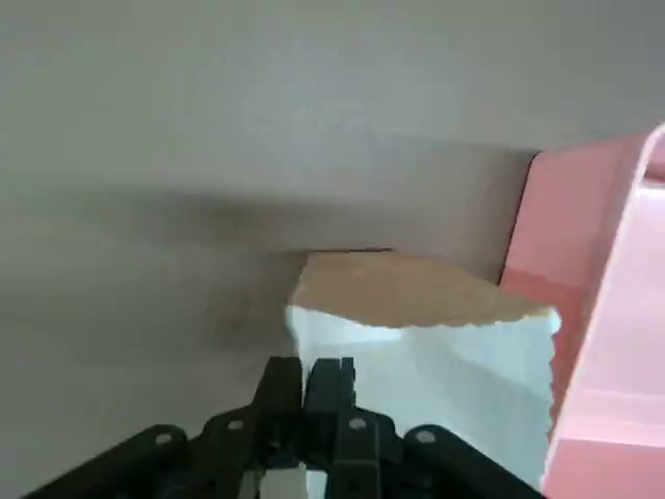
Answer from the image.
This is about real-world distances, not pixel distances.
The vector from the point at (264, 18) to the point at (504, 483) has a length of 260 mm.
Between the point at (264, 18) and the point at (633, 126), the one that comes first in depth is the point at (264, 18).
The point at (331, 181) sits 268 mm from the camera.
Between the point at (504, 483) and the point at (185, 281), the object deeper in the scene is the point at (185, 281).
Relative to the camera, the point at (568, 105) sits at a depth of 273 mm.
